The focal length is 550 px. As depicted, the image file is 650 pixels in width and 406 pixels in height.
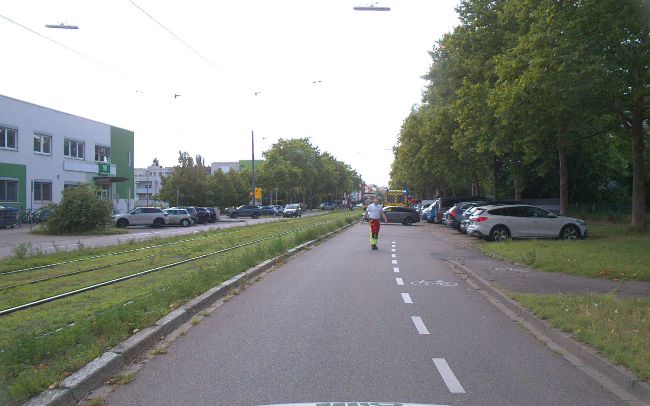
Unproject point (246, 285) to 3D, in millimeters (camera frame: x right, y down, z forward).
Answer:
(-1471, 1447, 9658)

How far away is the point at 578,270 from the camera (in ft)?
37.5

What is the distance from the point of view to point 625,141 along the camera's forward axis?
91.7 feet

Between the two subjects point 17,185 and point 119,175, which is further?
point 119,175

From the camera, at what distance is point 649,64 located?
19136 millimetres

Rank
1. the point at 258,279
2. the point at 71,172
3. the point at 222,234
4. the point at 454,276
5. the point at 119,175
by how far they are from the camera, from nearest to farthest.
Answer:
1. the point at 258,279
2. the point at 454,276
3. the point at 222,234
4. the point at 71,172
5. the point at 119,175

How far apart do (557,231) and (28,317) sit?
19.0m

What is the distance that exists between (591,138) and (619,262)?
26.6 meters

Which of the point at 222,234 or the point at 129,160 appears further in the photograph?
the point at 129,160

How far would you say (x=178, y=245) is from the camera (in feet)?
67.7

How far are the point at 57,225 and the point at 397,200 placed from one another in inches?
1254

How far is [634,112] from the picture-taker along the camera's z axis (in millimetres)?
22977

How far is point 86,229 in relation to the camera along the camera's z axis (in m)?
32.2

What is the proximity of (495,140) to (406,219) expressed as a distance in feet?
70.6

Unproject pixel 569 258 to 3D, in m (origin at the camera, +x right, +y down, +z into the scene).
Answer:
(5.58, 1.31, 12.74)

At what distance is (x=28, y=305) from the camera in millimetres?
8447

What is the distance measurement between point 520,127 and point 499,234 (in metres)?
5.95

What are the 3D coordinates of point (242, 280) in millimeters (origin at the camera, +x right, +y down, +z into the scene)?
(-1536, 1363, 9613)

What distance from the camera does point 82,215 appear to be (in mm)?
31766

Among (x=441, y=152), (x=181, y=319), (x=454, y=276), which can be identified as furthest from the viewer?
(x=441, y=152)

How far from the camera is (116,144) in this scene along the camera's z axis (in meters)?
57.6

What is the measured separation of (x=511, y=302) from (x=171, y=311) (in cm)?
493

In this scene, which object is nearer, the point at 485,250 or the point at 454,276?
the point at 454,276
